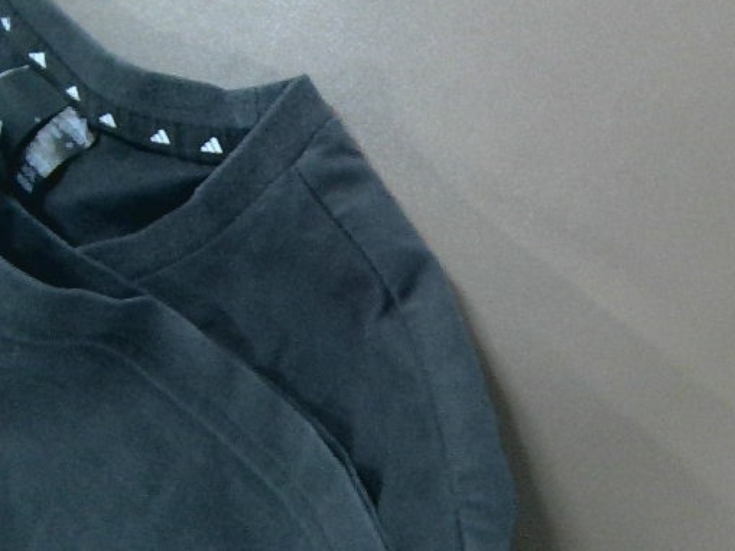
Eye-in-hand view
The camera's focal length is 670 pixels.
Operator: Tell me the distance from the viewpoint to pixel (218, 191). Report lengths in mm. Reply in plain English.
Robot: Looks like 204 mm.
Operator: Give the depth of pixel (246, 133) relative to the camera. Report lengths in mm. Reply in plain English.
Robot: 205 mm from the camera.
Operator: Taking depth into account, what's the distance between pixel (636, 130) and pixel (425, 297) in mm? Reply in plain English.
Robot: 75 mm
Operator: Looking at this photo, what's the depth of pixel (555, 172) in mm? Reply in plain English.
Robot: Pixel (555, 172) sits about 191 mm away.
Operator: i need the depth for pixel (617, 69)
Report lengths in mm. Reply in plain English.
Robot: It's roughly 189 mm from the lens.
